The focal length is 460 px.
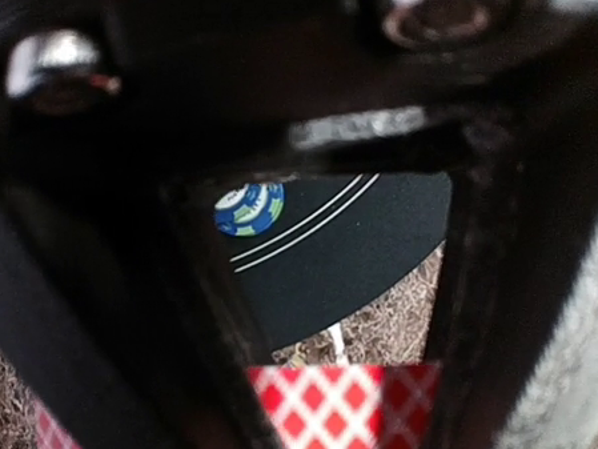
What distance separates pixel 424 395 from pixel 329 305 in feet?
0.596

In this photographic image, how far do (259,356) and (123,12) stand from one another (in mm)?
45

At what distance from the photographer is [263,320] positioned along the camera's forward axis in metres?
0.224

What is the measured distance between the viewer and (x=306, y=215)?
0.738 feet

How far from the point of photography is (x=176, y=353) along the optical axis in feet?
0.106

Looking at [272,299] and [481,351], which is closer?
[481,351]

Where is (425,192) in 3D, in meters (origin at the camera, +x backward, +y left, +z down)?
(-0.217, -0.062, -0.016)

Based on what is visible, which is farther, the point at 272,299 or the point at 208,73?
the point at 272,299

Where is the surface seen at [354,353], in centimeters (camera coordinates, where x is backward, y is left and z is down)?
(-21.8, -2.8, 6.3)

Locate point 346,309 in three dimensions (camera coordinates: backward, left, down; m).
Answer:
(-0.218, -0.023, 0.041)

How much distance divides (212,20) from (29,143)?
0.014 m

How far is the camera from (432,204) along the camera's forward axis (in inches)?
8.50

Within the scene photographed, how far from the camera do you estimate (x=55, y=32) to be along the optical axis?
2.3cm

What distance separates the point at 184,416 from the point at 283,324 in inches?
7.66

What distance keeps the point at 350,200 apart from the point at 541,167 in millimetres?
193

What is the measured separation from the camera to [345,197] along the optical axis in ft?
0.731

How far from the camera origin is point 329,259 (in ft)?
0.726

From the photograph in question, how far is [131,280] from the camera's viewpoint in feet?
0.104

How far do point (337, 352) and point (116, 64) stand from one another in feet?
0.688

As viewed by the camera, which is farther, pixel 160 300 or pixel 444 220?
pixel 444 220

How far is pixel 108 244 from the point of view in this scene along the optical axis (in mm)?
31
